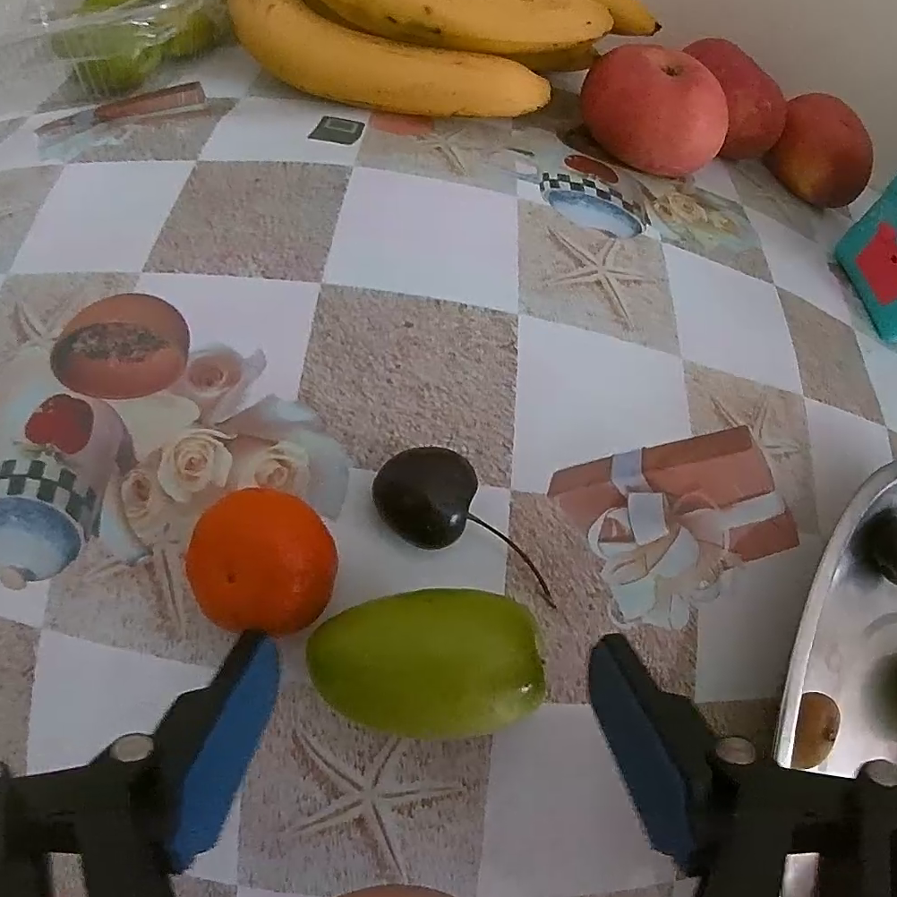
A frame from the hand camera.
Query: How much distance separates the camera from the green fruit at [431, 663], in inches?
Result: The depth of the green fruit at [431, 663] is 4.5 inches.
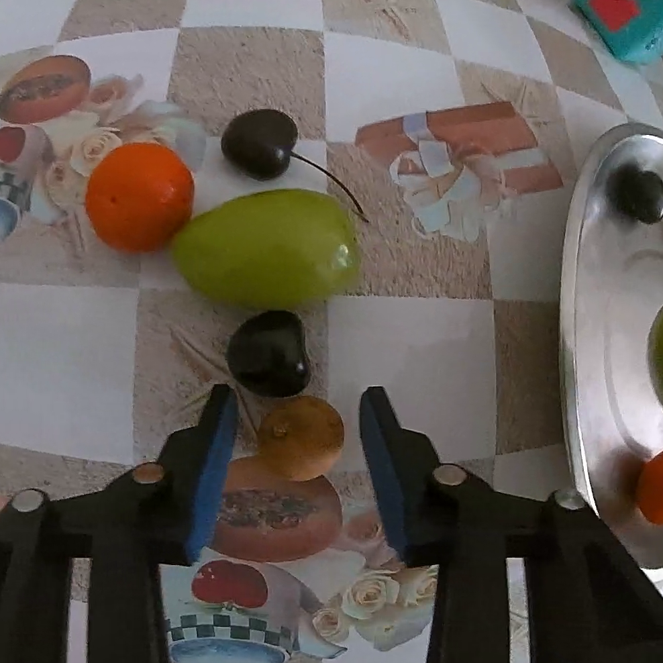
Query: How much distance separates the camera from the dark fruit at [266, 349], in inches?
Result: The depth of the dark fruit at [266, 349] is 4.7 inches.
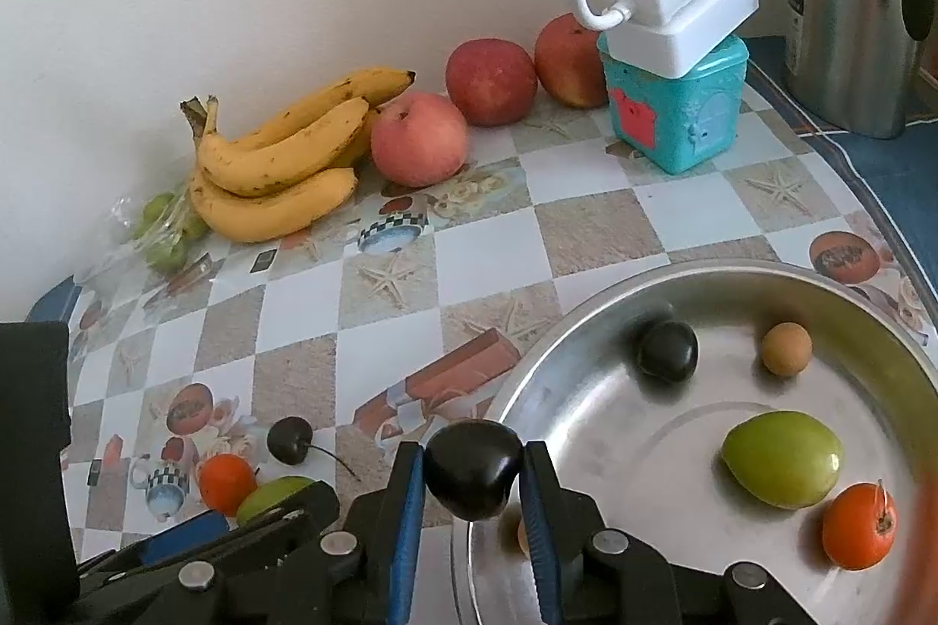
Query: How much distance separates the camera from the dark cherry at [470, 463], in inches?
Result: The depth of the dark cherry at [470, 463] is 4.3 inches.
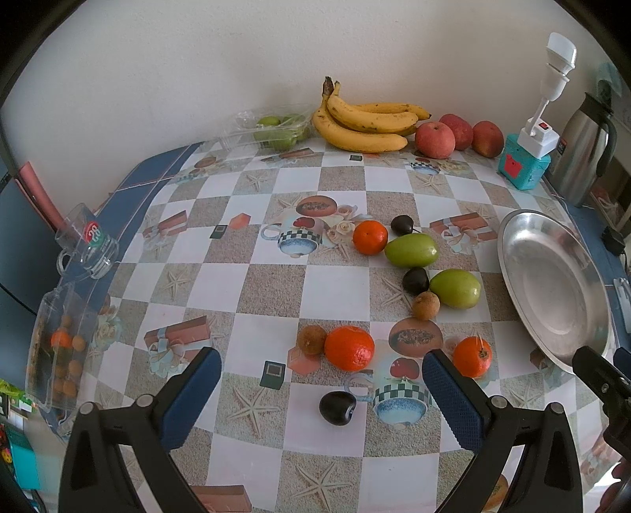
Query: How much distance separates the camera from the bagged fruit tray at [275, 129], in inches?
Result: The depth of the bagged fruit tray at [275, 129] is 14.0 inches.
